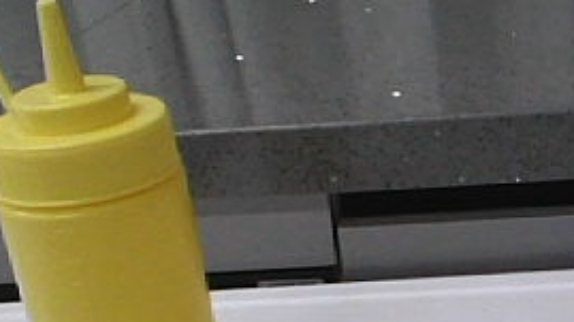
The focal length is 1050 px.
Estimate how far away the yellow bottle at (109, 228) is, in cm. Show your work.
Actual span ≈ 6.2 cm
Endpoints: (8, 258), (193, 205)
Span in the image = sqrt((193 - 8)^2 + (258 - 205)^2) = 192 px
Depth = focal length * actual span / span in the image = 1050 * 6.2 / 192 = 33.9 cm
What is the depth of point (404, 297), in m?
0.58
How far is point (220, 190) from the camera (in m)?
0.58
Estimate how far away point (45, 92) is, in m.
0.34
